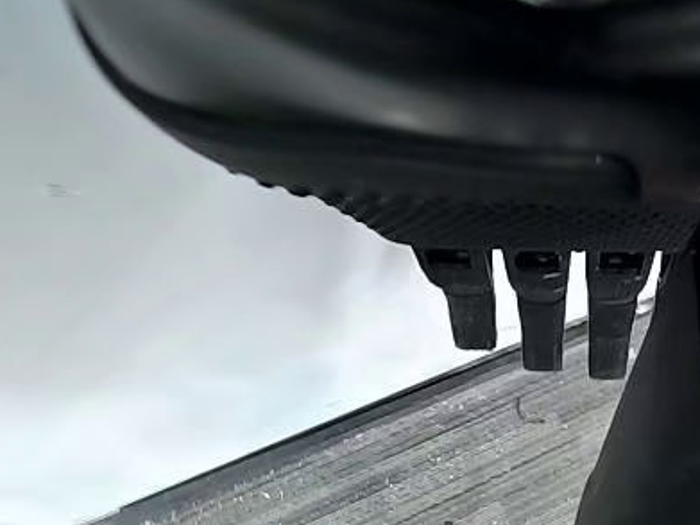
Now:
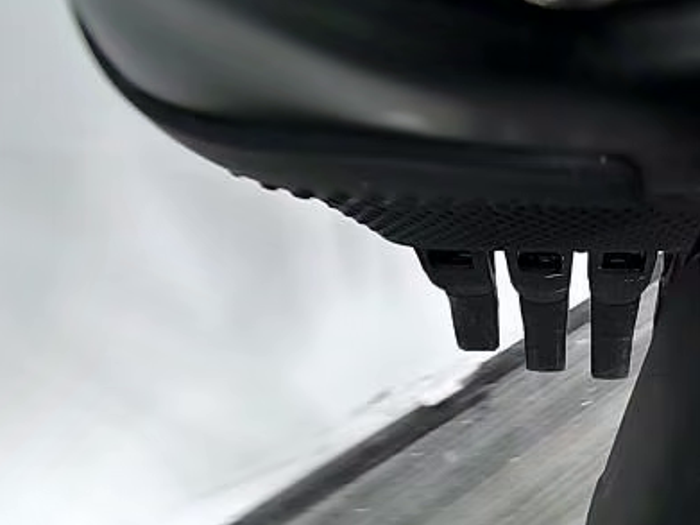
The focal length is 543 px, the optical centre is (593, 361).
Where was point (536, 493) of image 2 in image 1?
out of view
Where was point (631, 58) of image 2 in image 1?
on the gripper
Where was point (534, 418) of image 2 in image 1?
out of view
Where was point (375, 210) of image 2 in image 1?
on the gripper
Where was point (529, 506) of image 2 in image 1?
hidden
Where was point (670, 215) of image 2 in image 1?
on the gripper
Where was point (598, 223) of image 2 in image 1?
on the gripper
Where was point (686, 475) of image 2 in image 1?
on the gripper
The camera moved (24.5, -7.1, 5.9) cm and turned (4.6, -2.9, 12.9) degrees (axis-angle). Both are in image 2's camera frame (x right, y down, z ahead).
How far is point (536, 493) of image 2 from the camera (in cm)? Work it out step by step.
In image 1: out of view, so can't triangulate
Depth by eye ≈ 59.8 cm
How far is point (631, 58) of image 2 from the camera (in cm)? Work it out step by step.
In image 1: it moves with the camera, so can't triangulate
Depth by eye ≈ 4.7 cm
